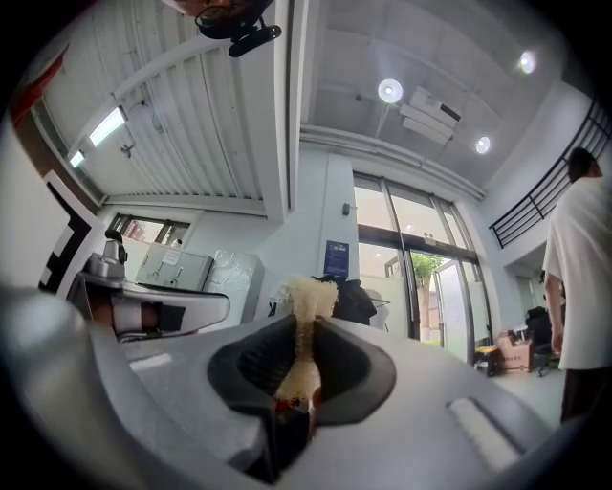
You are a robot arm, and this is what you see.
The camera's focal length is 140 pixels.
Q1. Which is the more distant of the spot at (206, 226) and the spot at (176, 278)?
A1. the spot at (206, 226)

Q2. Compute the depth of the spot at (376, 319) in camera coordinates.
A2. about 1.18 m

Q3. What's the distance to the spot at (191, 211) from the camera position?
A3. about 1.97 m

Q4. So how far away from us is the spot at (391, 280) in this picture?
A4. about 2.10 m

Q5. camera to the spot at (206, 143) distance pls
A5. about 1.30 m

